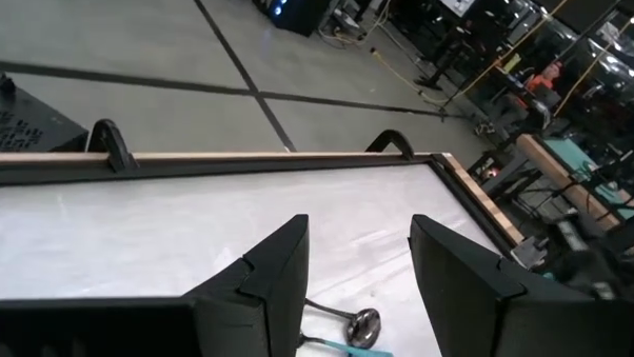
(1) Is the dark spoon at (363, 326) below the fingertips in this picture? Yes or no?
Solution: yes
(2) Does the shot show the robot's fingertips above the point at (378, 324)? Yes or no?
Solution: yes
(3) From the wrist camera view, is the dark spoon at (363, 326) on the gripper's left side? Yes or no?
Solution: no
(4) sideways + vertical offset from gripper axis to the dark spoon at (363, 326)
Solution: right 30 millimeters / down 256 millimeters
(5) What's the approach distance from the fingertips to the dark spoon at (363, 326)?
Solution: 219 millimeters
